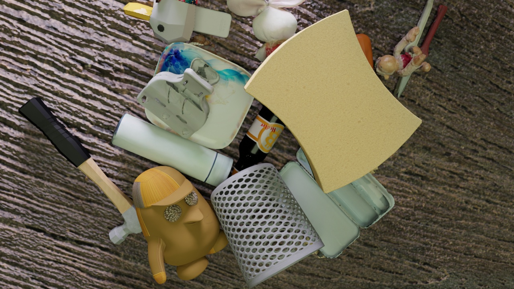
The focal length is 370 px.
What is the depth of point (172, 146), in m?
0.690
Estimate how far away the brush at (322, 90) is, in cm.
61.4
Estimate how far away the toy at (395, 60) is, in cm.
71.8
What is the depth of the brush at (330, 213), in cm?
78.3
